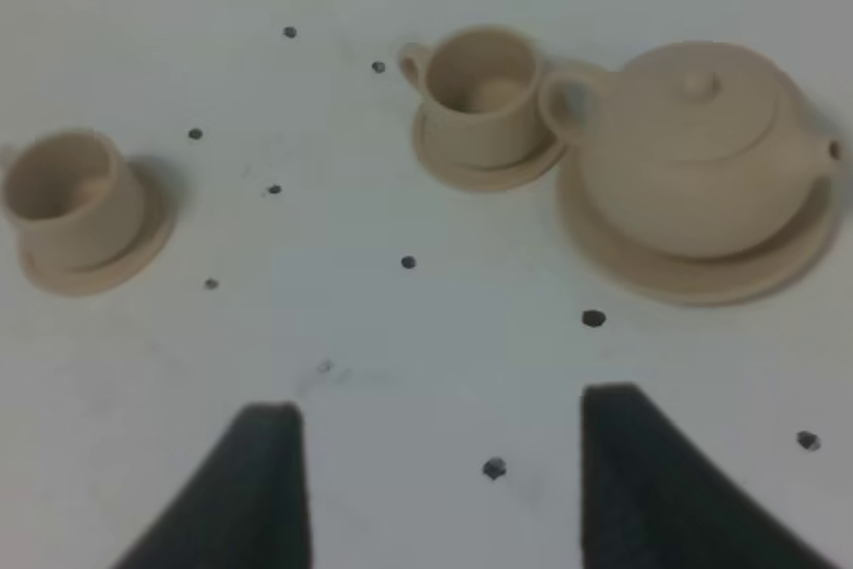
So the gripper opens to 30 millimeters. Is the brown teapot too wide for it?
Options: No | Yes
Yes
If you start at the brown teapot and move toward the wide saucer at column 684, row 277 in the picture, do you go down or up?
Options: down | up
down
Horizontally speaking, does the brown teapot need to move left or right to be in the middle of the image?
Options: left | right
left
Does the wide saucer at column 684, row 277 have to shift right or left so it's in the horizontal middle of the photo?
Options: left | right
left
